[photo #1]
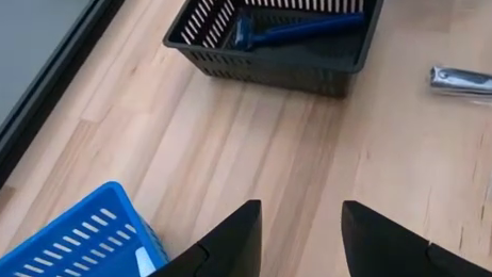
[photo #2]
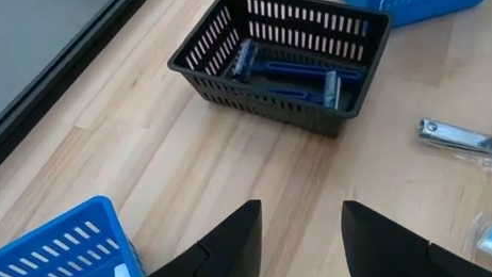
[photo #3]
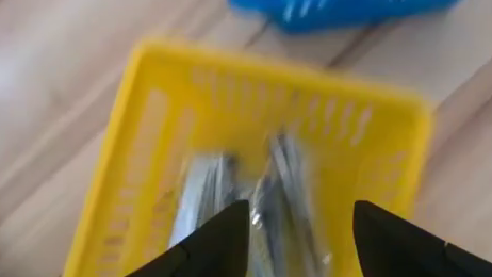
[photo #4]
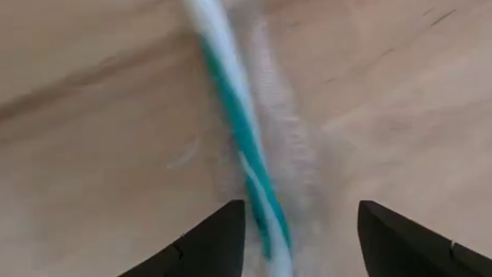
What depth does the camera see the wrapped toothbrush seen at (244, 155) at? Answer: About 4.4 in.
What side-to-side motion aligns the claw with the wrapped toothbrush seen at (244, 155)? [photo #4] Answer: Left by 0.8 in.
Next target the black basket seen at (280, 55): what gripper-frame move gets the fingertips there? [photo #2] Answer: Left by 0.1 in, up by 1.4 in, forward by 10.0 in.
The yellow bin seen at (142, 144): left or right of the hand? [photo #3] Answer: Left.
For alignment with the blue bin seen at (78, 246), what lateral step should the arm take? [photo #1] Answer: Left by 5.5 in.
